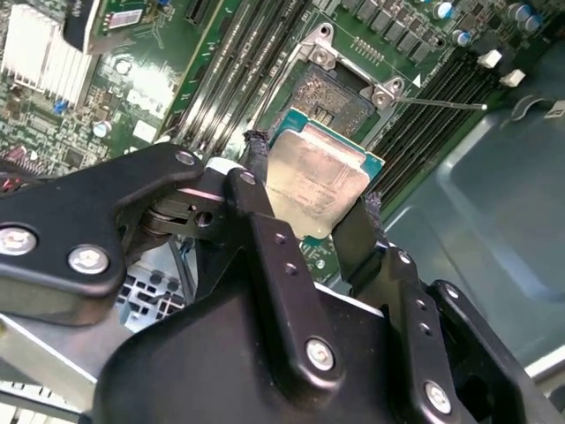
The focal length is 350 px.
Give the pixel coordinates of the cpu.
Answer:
[318, 182]

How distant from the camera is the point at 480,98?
22.0 centimetres

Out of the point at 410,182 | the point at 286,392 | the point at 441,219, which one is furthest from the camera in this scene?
the point at 410,182

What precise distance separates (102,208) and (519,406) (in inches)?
4.03

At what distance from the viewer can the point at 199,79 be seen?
20.7 centimetres

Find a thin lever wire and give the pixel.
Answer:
(441, 102)

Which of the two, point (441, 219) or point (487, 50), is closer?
point (487, 50)

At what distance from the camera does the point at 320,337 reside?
65mm

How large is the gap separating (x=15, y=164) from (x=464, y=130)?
1.024ft

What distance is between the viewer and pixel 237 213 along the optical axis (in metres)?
0.095

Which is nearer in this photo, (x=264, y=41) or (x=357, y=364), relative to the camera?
(x=357, y=364)

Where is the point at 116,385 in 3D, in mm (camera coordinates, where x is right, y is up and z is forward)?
(-23, -25, 50)

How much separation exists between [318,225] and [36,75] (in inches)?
7.64

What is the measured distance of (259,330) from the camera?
6.8 centimetres

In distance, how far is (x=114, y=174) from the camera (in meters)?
0.083

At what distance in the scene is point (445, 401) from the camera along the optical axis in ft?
0.219

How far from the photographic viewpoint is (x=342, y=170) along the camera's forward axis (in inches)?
5.53

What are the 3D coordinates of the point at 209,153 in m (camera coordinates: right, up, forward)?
(-0.049, 0.039, 0.239)

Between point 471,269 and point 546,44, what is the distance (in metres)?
0.144
